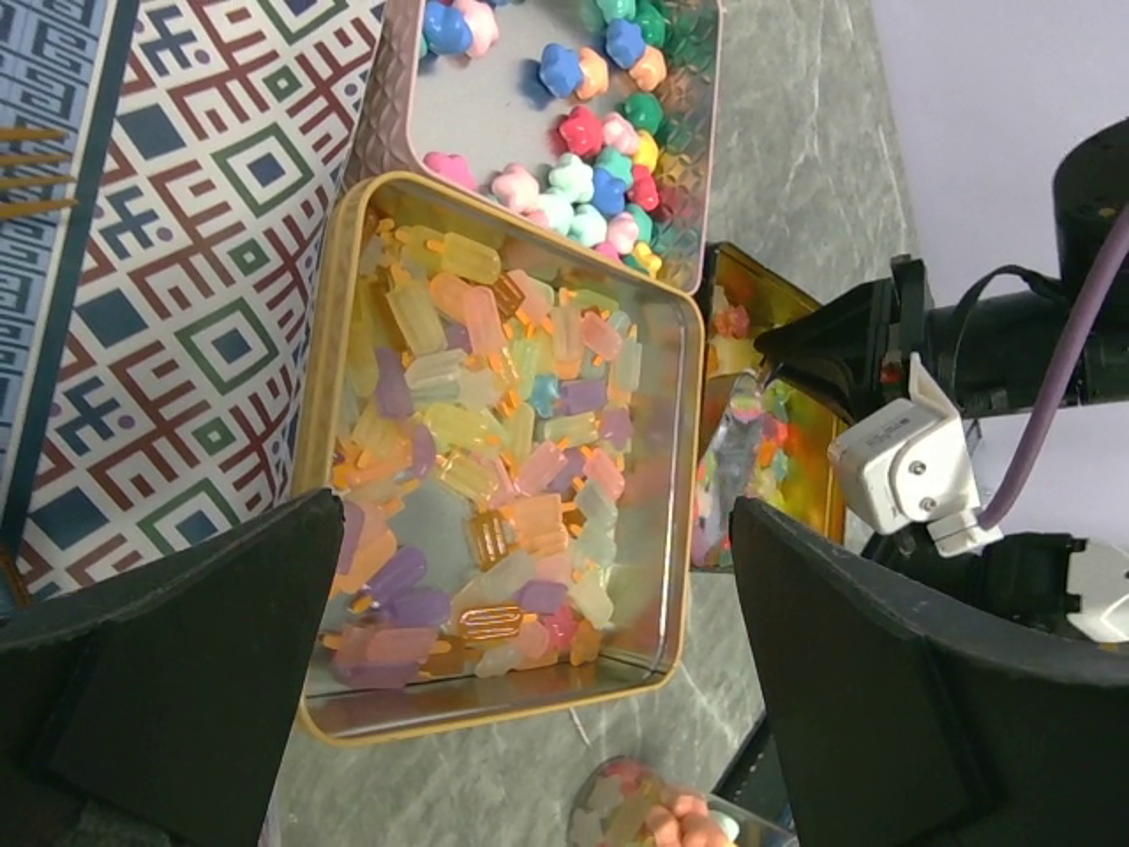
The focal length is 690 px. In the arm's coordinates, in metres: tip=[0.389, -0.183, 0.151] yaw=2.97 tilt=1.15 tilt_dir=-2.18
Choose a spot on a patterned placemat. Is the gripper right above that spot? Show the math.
Patterned placemat: pixel (170, 410)
Spot straight below the gripper: (294, 498)
Error right in the image ≈ -0.041 m
Error up in the image ≈ 0.028 m
Image right, in the arm's axes = (cos(yaw), sin(yaw)) = (cos(2.97), sin(2.97)) = (-0.985, 0.171)
Image up, in the arm's axes = (-sin(yaw), cos(yaw)) = (-0.171, -0.985)
Move = error right × image right + error up × image up = -0.041 × (-0.985, 0.171) + 0.028 × (-0.171, -0.985) = (0.036, -0.035) m
Goal = tip + move = (0.389, -0.183) + (0.036, -0.035) = (0.425, -0.218) m
Length of the move = √(0.036² + (-0.035)²) = 0.050 m
Lined up (within 0.02 m)? 0.050 ≥ 0.02, so no
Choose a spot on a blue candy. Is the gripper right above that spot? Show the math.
Blue candy: pixel (561, 78)
Spot straight below the gripper: (294, 498)
Error right in the image ≈ 0.109 m
Error up in the image ≈ 0.197 m
Image right, in the arm's axes = (cos(yaw), sin(yaw)) = (cos(2.97), sin(2.97)) = (-0.985, 0.171)
Image up, in the arm's axes = (-sin(yaw), cos(yaw)) = (-0.171, -0.985)
Move = error right × image right + error up × image up = 0.109 × (-0.985, 0.171) + 0.197 × (-0.171, -0.985) = (-0.141, -0.175) m
Goal = tip + move = (0.389, -0.183) + (-0.141, -0.175) = (0.248, -0.358) m
Length of the move = √((-0.141)² + (-0.175)²) = 0.225 m
Lined up (within 0.02 m)? 0.225 ≥ 0.02, so no
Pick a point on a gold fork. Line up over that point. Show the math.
Gold fork: pixel (29, 203)
Spot straight below the gripper: (294, 498)
Error right in the image ≈ -0.083 m
Error up in the image ≈ 0.084 m
Image right, in the arm's axes = (cos(yaw), sin(yaw)) = (cos(2.97), sin(2.97)) = (-0.985, 0.171)
Image up, in the arm's axes = (-sin(yaw), cos(yaw)) = (-0.171, -0.985)
Move = error right × image right + error up × image up = -0.083 × (-0.985, 0.171) + 0.084 × (-0.171, -0.985) = (0.067, -0.097) m
Goal = tip + move = (0.389, -0.183) + (0.067, -0.097) = (0.456, -0.280) m
Length of the move = √(0.067² + (-0.097)²) = 0.118 m
Already lined up (within 0.02 m)? 0.118 ≥ 0.02, so no
